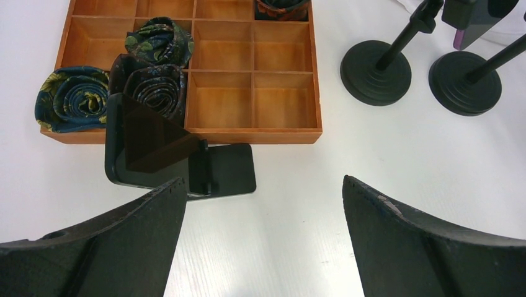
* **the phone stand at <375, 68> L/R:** right
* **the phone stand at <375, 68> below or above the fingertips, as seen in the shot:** above
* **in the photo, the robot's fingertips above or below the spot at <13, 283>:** above
